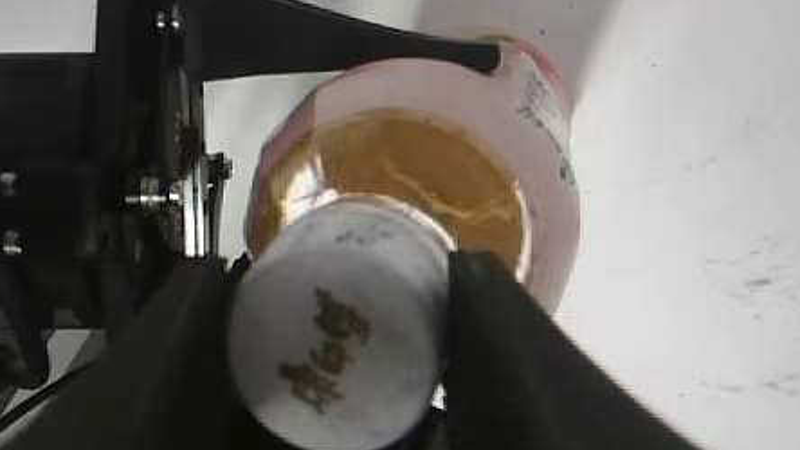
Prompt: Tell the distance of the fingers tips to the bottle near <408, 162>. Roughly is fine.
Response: Distance is 4 cm.

